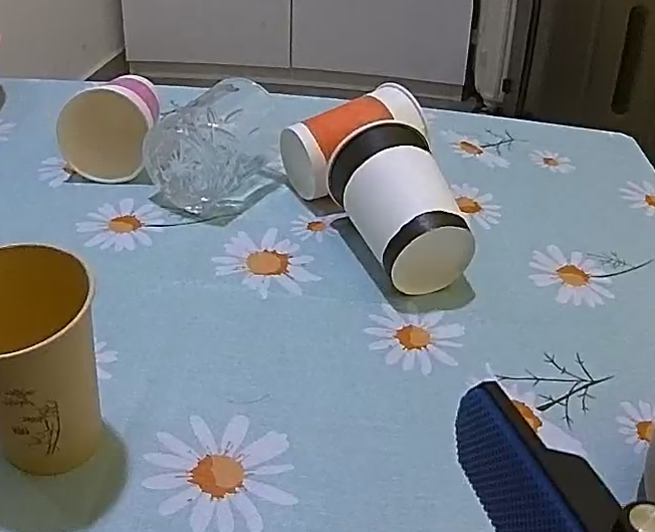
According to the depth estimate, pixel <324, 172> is 16.5 in from the camera.
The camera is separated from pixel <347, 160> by 15.1 in.
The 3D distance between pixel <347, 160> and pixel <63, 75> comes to 52.9 in.
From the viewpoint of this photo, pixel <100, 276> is 14.2 in away.
